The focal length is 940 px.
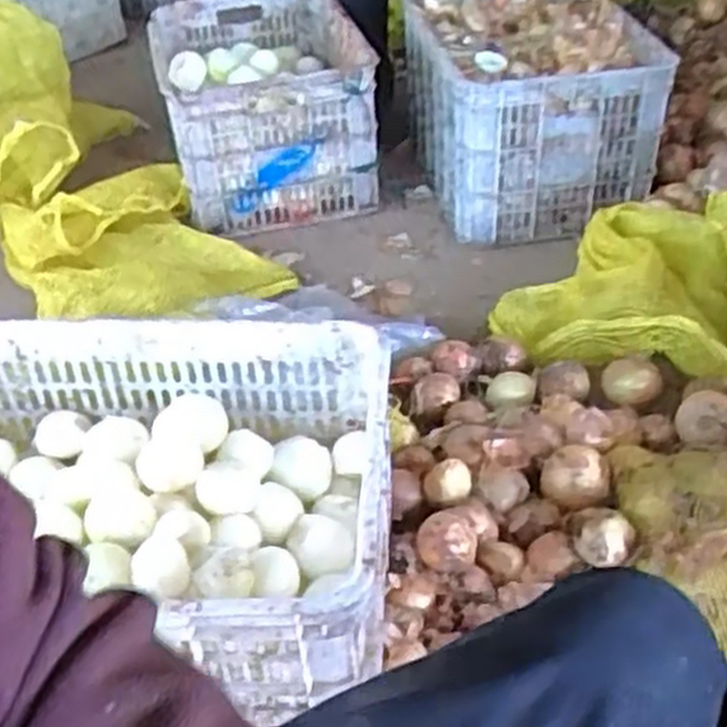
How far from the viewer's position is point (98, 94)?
2250mm

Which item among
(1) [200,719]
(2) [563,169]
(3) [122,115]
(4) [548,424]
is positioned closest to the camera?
(1) [200,719]

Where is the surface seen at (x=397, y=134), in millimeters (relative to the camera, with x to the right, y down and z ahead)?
(63, -418, 1725)

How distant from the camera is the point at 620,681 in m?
0.387

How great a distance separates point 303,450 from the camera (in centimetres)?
98.9

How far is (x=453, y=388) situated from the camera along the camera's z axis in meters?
1.189

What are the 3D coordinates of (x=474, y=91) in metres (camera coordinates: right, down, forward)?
(0.158, -0.388, 1.344)

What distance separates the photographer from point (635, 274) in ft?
3.902

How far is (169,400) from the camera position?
1.009m

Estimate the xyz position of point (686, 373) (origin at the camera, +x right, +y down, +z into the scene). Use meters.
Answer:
(0.399, 0.013, 1.160)

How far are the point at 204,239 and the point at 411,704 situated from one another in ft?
3.939

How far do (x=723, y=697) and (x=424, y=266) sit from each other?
1104 millimetres

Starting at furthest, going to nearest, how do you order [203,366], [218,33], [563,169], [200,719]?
[218,33] → [563,169] → [203,366] → [200,719]

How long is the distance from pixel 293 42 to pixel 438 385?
93.0cm

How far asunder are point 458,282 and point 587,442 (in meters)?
0.430

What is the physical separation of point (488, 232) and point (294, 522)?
30.08 inches

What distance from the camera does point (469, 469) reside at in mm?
1086

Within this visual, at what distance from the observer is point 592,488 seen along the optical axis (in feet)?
3.359

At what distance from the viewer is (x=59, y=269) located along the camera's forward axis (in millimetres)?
1430

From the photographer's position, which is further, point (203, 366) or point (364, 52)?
point (364, 52)

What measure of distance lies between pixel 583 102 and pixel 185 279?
2.083ft

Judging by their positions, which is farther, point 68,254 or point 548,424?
point 68,254

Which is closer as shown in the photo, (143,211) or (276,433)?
(276,433)
